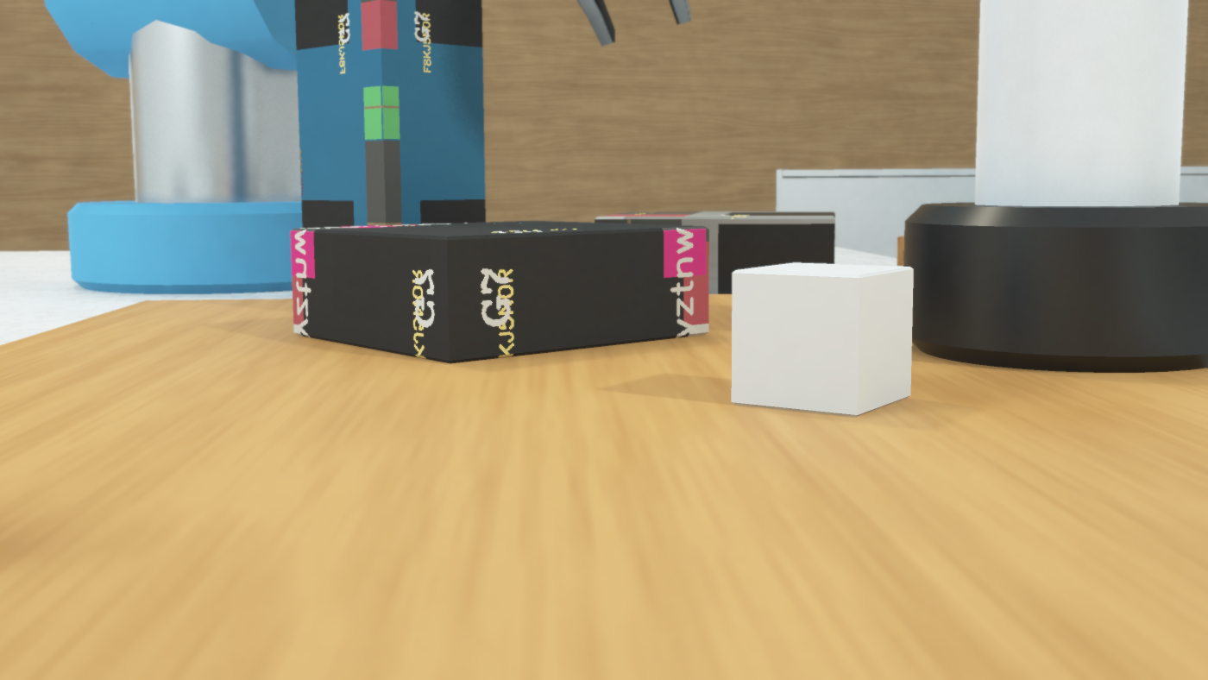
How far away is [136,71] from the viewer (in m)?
0.538

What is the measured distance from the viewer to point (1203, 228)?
0.275 meters

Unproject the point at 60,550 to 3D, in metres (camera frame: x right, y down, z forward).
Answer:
(-0.062, 0.024, 0.150)

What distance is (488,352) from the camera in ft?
1.004

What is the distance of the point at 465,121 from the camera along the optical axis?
40.2 cm

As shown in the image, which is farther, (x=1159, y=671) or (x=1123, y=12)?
(x=1123, y=12)

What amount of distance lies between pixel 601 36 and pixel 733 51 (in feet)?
6.605

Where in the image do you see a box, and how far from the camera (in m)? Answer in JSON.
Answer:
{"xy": [499, 286], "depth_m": 0.306}

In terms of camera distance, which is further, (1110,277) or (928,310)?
(928,310)

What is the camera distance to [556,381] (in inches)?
10.75

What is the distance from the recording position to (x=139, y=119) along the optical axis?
1.771ft

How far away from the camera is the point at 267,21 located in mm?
507

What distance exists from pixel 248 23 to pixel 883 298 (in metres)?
0.351

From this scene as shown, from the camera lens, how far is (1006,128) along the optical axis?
298 mm

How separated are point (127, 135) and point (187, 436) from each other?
2497 mm

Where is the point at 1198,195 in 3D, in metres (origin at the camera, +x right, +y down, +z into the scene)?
(0.539, -0.131, 1.196)

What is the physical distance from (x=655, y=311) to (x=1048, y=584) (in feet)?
0.683

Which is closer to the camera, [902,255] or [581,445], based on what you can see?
[581,445]
